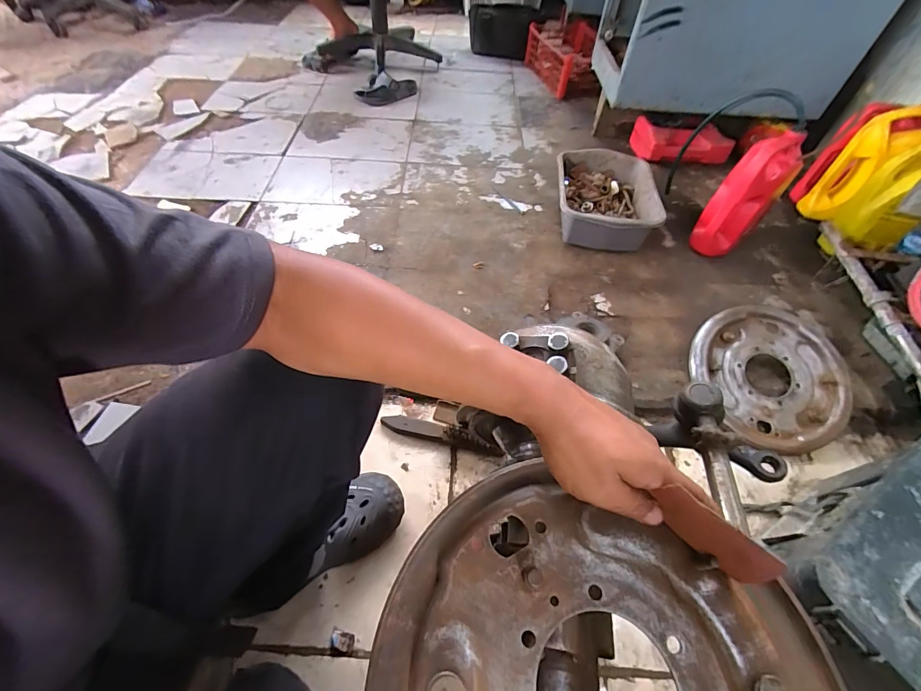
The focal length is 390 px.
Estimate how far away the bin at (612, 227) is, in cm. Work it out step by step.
Edge pixels: (559, 208), (665, 208)
Real size ≈ 29.4 cm
Apparent size = 665 − 559 = 106 px
Distance from the camera = focal length × real size / apparent size = 390 × 29.4 / 106 = 108.2 cm
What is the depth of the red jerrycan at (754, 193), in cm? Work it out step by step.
Edge pixels: (799, 132), (696, 252)
Real size ≈ 40.1 cm
Apparent size = √((799 − 696)² + (252 − 132)²) = 158 px
Distance from the camera = focal length × real size / apparent size = 390 × 40.1 / 158 = 99.0 cm
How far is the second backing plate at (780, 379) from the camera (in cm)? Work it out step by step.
Edge pixels: (688, 373), (850, 374)
Real size ≈ 33.2 cm
Apparent size = √((850 − 688)² + (374 − 373)²) = 162 px
Distance from the camera = focal length × real size / apparent size = 390 × 33.2 / 162 = 79.9 cm
